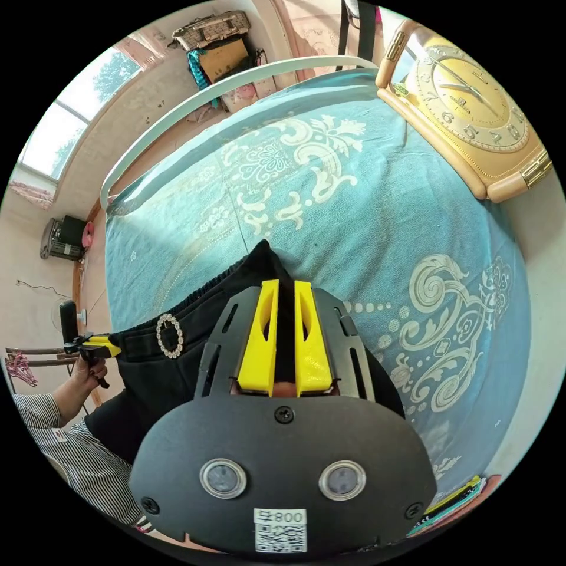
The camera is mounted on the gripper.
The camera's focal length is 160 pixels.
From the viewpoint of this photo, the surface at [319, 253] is 0.220 m away.
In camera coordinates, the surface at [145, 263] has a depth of 0.284 m.
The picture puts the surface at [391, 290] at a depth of 0.196 m.
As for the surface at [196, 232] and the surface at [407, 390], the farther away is the surface at [196, 232].
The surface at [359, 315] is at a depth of 0.203 m.
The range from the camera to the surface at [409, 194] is 0.195 m.
